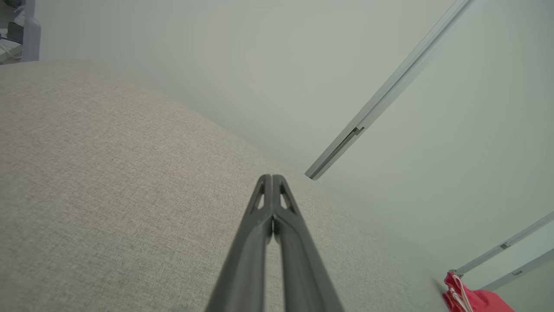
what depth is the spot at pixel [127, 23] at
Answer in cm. 56.8 centimetres
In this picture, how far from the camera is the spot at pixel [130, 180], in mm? 212 millimetres
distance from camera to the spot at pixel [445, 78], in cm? 64.8 centimetres
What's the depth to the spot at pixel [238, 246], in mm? 67 millimetres
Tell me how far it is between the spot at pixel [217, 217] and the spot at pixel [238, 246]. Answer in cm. 18.3 centimetres
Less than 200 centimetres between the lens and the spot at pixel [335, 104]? yes
